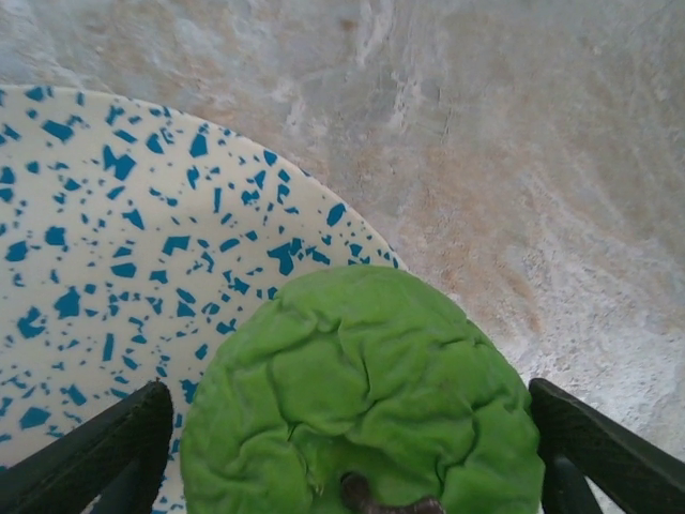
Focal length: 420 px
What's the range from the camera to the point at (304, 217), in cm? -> ~12.2 centimeters
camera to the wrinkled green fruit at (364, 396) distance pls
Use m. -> ~0.071 meters
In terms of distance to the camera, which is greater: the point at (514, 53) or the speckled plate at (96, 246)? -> the point at (514, 53)
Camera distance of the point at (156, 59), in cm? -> ~12.8 centimeters
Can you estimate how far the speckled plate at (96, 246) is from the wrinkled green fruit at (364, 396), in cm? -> ~9.0 centimeters
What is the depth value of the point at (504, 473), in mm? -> ~72 millimeters
